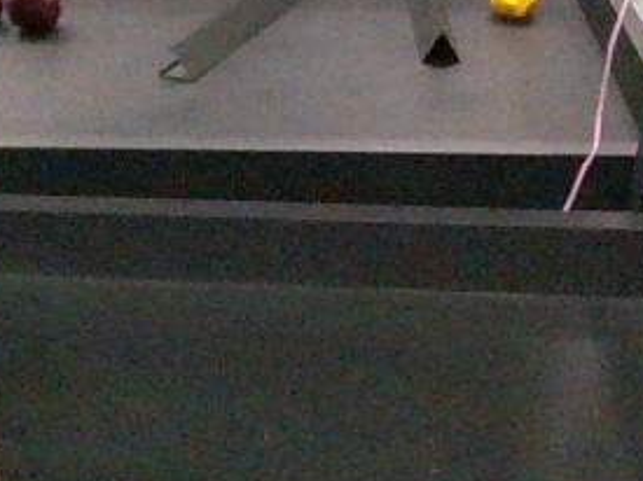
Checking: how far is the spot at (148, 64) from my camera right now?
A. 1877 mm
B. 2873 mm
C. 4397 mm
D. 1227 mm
D.
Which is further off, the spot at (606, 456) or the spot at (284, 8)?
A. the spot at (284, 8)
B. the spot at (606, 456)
A.
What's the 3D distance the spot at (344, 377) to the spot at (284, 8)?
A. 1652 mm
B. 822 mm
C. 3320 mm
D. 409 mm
B.
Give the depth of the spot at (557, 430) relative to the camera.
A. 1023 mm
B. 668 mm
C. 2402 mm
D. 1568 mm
B.
